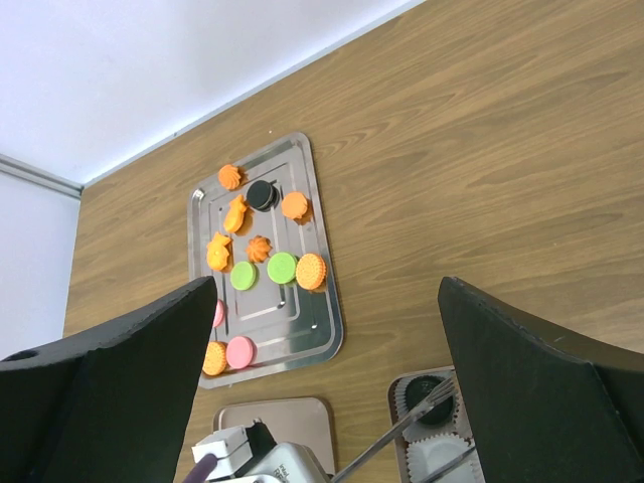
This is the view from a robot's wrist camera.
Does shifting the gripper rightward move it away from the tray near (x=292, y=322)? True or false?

True.

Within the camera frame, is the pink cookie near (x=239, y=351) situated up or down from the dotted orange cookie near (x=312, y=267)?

down

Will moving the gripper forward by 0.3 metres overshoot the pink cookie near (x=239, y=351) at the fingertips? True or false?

True.

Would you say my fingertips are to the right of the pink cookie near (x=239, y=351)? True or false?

True.

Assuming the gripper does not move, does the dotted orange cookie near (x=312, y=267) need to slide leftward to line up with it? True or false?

False.

